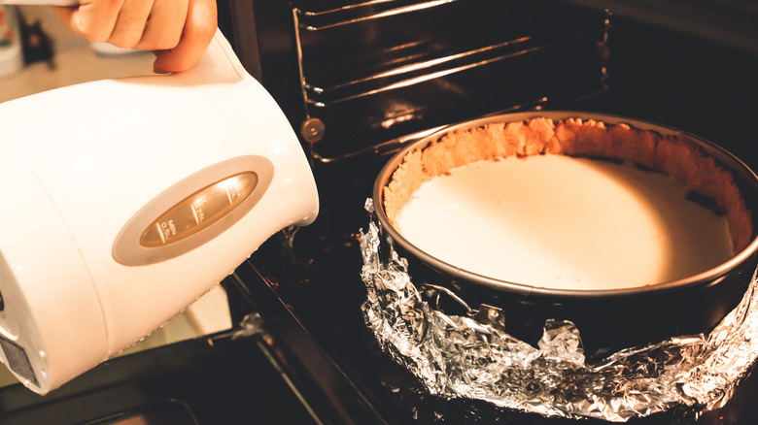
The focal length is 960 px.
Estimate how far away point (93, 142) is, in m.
0.449
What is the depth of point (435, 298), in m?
0.506
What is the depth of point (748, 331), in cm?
51.5
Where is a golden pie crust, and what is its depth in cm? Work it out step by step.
Position in the image: (582, 147)
Edge pixels: (410, 152), (731, 173)
Size in pixels = sqrt((731 - 410)^2 + (173 - 152)^2) = 322 px
Real size: about 21.0 cm
Depth = focal length * real size / size in pixels = 960 * 21.0 / 322 = 62.6 cm
